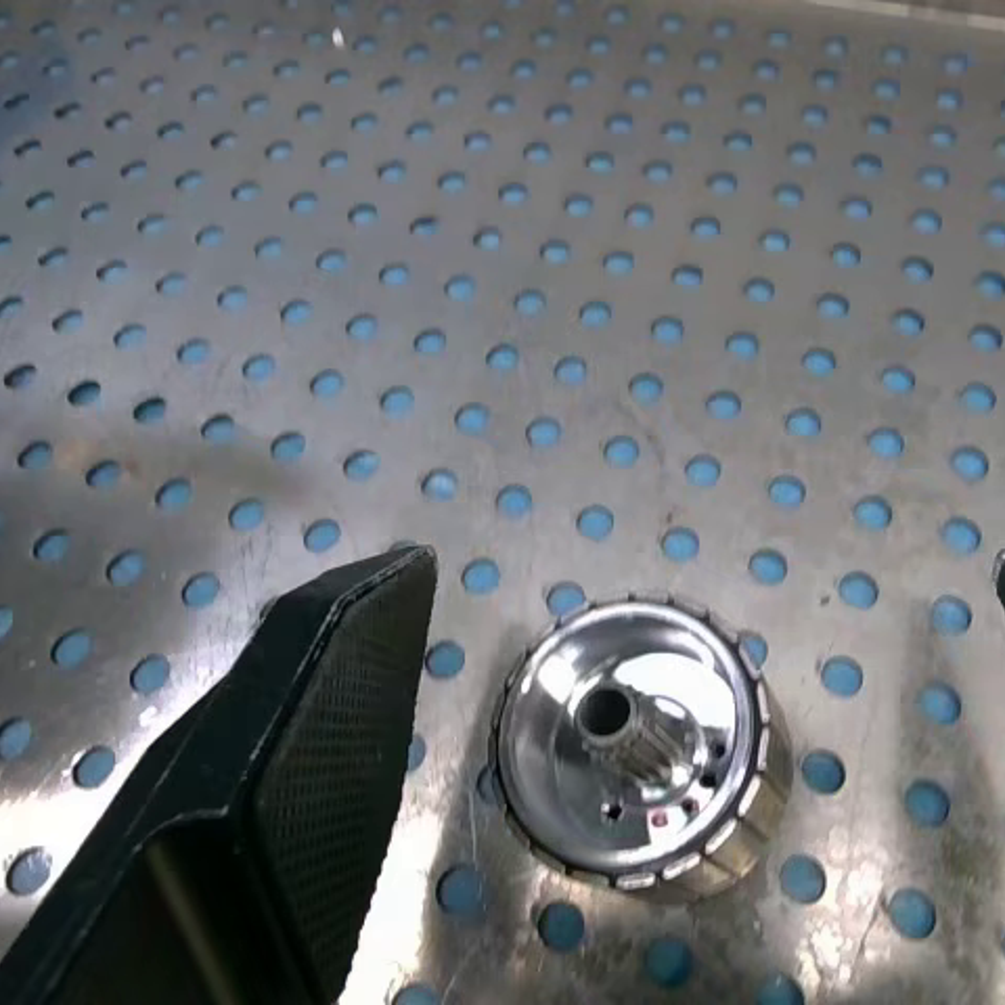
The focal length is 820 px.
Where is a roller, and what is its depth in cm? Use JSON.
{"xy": [633, 742], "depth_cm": 9.7}
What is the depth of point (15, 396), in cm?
16.5
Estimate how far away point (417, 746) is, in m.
0.128
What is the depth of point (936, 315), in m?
0.168
